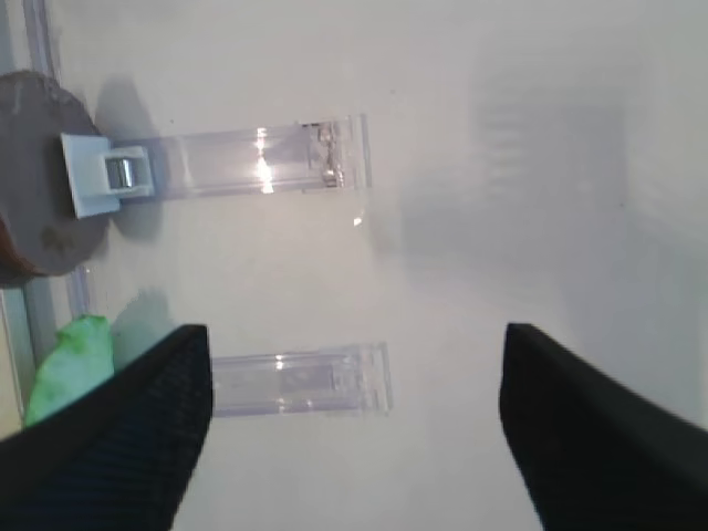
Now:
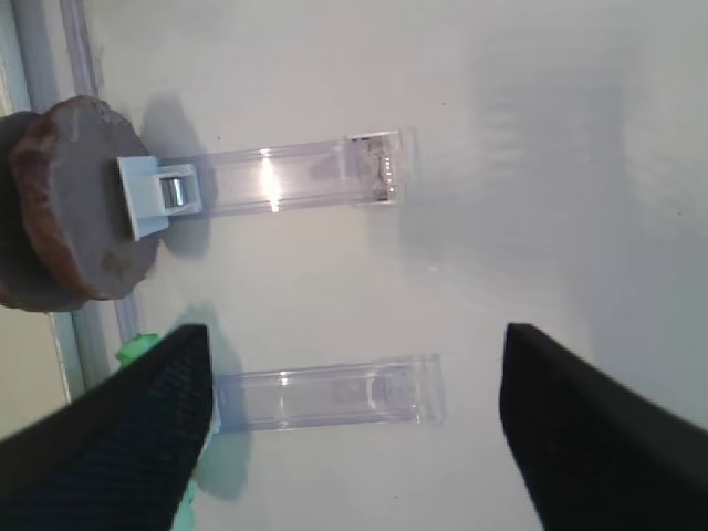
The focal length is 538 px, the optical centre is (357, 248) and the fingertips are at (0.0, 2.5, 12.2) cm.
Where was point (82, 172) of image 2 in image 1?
[24, 147]
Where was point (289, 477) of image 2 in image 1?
[235, 466]
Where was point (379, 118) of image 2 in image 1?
[330, 106]
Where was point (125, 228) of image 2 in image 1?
[68, 206]
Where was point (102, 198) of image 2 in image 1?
[43, 174]
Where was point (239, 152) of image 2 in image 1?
[191, 135]
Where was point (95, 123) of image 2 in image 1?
[41, 99]
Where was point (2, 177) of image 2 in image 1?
out of view
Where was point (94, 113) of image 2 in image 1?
[40, 89]
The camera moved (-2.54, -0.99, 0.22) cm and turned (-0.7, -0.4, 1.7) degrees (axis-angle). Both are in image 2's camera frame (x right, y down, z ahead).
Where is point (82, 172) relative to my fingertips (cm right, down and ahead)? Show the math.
Same point in image 1: (24, 147)
Lens distortion: small
Without the rotation = (24, 147) rotated by (0.7, 0.4, -1.7) degrees = (25, 150)
Parallax in x = 25 - 82 = -57 px
Pixels from centre = 25 - 357 = -332 px
Depth = (focal length * move right - pixels from centre * move ahead) / parallax = (538 * (-2.54) - (-332) * 0.22) / (-57) = (-1366.52 - (-73.04)) / (-57) = -1293.48 / (-57) = 22.7 cm
Right of the camera ~ -11.4 cm
Down from the camera ~ -3.2 cm
From the fingertips = (right, down, depth) - fingertips = (-11.4, -3.2, 22.7) - (0.0, 2.5, 12.2) = (-11.4, -5.7, 10.5) cm
Between the fingers? no
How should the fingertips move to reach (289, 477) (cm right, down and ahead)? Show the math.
Same point in image 1: (235, 466)
Lens distortion: small
Without the rotation = (235, 466) rotated by (0.7, 0.4, -1.7) degrees = (246, 462)
Parallax in x = 246 - 289 = -43 px
Pixels from centre = 246 - 357 = -111 px
Depth = (focal length * move right - pixels from centre * move ahead) / parallax = (538 * (-2.54) - (-111) * 0.22) / (-43) = (-1366.52 - (-24.42)) / (-43) = -1342.1 / (-43) = 31.2 cm
Right of the camera ~ -3.9 cm
Down from the camera ~ 13.1 cm
From the fingertips = (right, down, depth) - fingertips = (-3.9, 13.1, 31.2) - (0.0, 2.5, 12.2) = (-3.9, 10.6, 19.0) cm
Between the fingers? no
